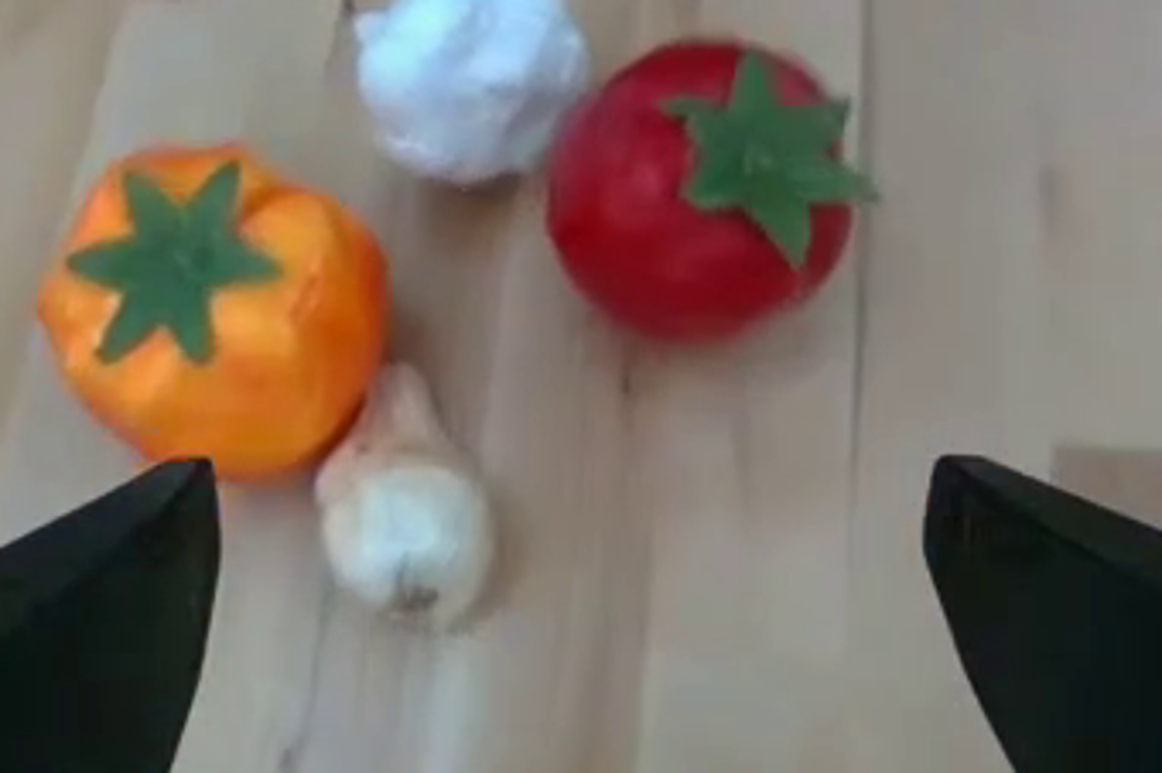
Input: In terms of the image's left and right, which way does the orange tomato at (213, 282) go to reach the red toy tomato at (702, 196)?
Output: Right.
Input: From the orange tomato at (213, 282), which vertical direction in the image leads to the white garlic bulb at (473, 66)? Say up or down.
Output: Up.
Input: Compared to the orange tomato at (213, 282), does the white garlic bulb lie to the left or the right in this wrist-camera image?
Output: Right.
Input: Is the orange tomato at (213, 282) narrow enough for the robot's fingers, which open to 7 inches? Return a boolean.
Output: True
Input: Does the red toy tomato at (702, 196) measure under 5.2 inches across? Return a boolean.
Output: True
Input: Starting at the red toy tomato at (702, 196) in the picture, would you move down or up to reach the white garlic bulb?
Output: Up.
